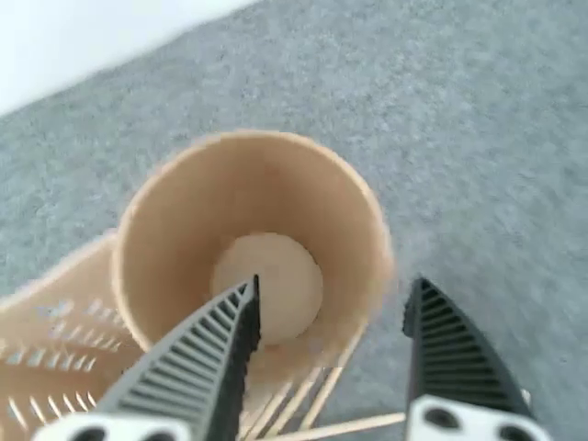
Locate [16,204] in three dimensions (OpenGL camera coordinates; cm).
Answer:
(-20.8, 1.3, -31.4)

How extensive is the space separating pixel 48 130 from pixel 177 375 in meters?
0.325

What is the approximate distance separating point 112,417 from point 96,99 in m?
0.339

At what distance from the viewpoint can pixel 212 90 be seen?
366 mm

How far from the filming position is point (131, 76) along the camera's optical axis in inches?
14.41

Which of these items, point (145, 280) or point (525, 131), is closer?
point (145, 280)

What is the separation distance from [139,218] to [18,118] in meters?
0.286

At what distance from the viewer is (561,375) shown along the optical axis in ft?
0.960

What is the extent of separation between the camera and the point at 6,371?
16.4 centimetres

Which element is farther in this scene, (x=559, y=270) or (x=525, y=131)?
(x=525, y=131)

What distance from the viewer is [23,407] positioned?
163mm

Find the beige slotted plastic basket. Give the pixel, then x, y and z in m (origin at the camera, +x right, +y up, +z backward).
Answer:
(41, 367), at (-0.112, -0.066, -0.186)

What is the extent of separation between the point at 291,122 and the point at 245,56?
0.271 feet

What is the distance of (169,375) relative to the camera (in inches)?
3.50

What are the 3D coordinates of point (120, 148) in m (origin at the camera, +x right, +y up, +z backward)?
(-0.140, 0.059, -0.338)

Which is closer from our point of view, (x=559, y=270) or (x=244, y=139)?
(x=244, y=139)

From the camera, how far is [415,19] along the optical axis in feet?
1.370

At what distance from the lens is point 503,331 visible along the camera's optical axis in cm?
30.2
